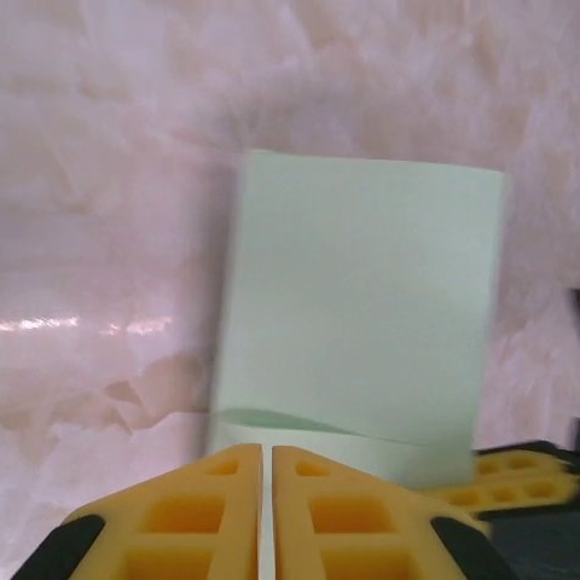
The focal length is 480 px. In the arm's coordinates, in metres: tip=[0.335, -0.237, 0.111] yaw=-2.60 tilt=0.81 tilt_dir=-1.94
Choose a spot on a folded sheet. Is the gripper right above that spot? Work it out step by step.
Folded sheet: pixel (358, 314)
Where the gripper would land: (89, 388)
Error right in the picture ≈ 0.071 m
Error up in the picture ≈ 0.027 m
Picture right, in the arm's axes = (cos(yaw), sin(yaw)) = (cos(-2.60), sin(-2.60)) = (-0.857, -0.516)
Picture up, in the arm's axes = (-sin(yaw), cos(yaw)) = (0.516, -0.857)
Move = error right × picture right + error up × picture up = 0.071 × (-0.857, -0.516) + 0.027 × (0.516, -0.857) = (-0.047, -0.060) m
Goal = tip + move = (0.335, -0.237) + (-0.047, -0.060) = (0.288, -0.297) m
Distance to move = √((-0.047)² + (-0.060)²) = 0.076 m
Lined up (within 0.02 m)? 0.076 ≥ 0.02, so no
